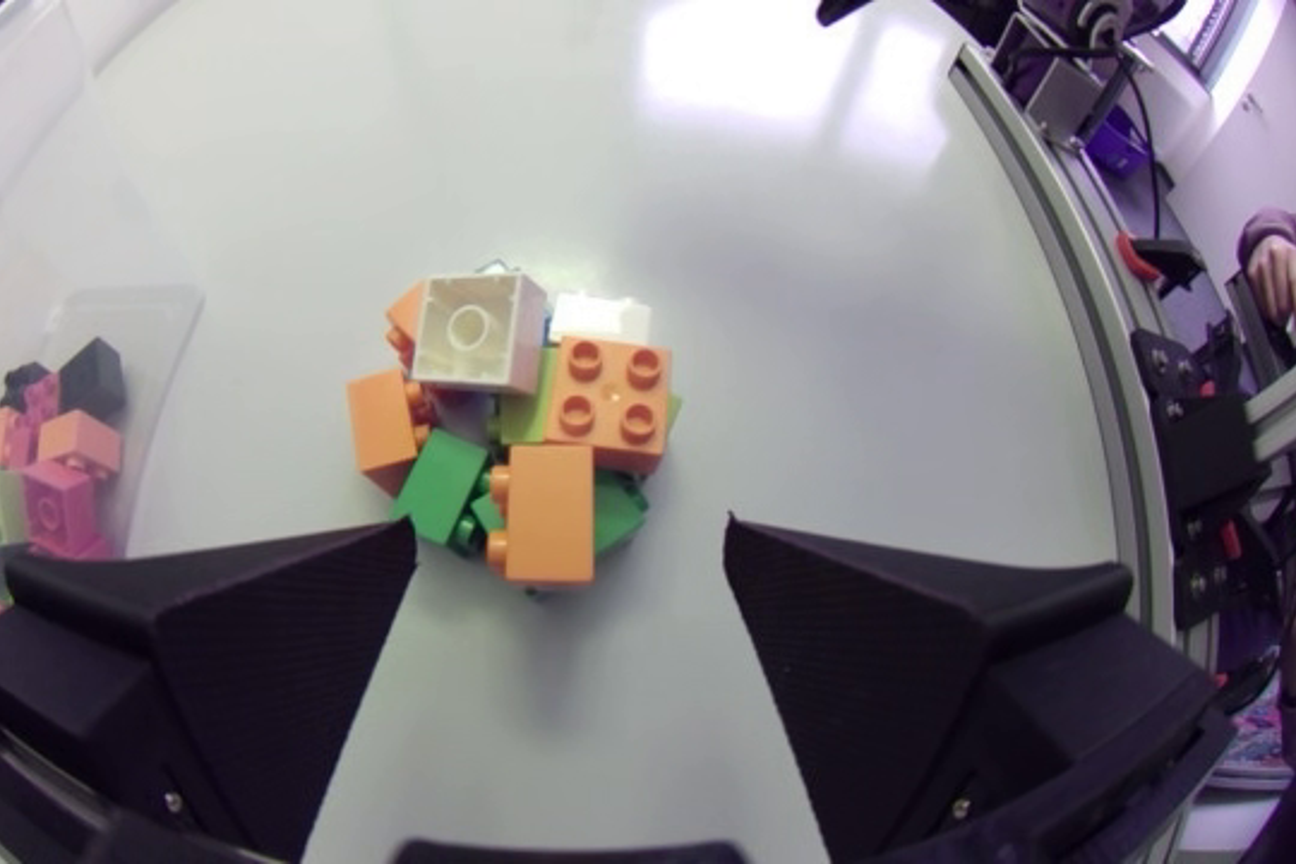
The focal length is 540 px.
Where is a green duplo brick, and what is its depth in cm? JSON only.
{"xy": [450, 466], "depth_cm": 15.5}
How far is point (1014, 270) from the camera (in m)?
0.229
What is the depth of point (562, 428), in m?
0.140
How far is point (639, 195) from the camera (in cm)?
24.0
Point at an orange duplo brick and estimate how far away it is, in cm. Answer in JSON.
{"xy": [546, 488], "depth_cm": 12.2}
